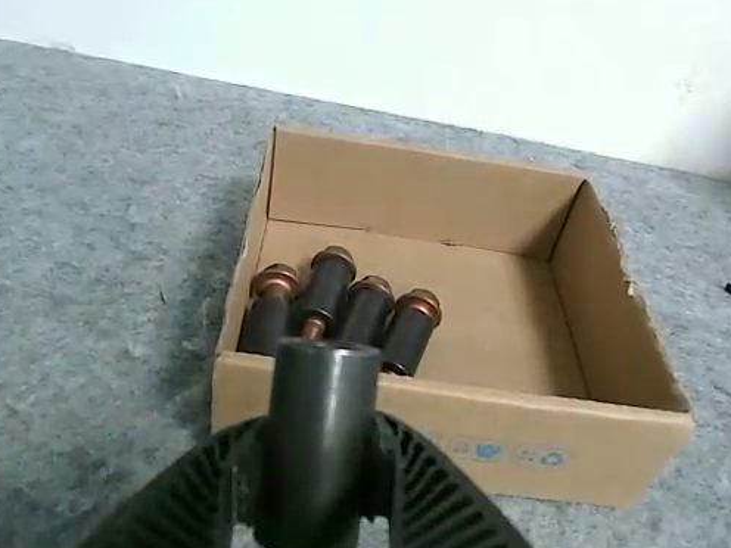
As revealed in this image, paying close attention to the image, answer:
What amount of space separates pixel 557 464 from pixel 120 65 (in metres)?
0.362

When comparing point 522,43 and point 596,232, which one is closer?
point 596,232

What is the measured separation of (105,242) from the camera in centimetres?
29.9

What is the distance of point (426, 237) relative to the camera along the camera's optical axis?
1.109 feet

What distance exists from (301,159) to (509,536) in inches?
9.21

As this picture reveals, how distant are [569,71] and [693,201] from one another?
0.377 feet

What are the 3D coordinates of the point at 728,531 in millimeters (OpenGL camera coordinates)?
(132, -93, -240)

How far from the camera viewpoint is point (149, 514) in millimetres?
93

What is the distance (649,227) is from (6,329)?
34.0 centimetres

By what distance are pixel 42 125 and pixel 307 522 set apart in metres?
0.324

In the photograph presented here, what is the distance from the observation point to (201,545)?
89mm

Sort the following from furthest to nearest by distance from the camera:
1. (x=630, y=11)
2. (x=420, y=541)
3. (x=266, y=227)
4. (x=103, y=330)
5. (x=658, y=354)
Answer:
(x=630, y=11) > (x=266, y=227) > (x=103, y=330) > (x=658, y=354) > (x=420, y=541)

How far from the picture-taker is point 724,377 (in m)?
0.305

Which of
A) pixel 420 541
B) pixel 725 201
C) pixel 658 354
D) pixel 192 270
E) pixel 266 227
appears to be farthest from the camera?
pixel 725 201

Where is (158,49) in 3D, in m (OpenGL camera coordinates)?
(-0.133, 0.144, -0.432)

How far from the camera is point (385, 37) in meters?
0.422

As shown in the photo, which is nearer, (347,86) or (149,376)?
(149,376)

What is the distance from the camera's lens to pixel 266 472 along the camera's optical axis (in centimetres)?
11.6

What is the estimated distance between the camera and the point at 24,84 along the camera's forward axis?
391 millimetres

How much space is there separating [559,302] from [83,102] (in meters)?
0.288

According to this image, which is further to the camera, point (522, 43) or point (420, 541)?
point (522, 43)

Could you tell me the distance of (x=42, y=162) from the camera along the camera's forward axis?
33.6cm

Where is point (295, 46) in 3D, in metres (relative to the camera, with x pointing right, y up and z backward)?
(-0.044, 0.144, -0.427)
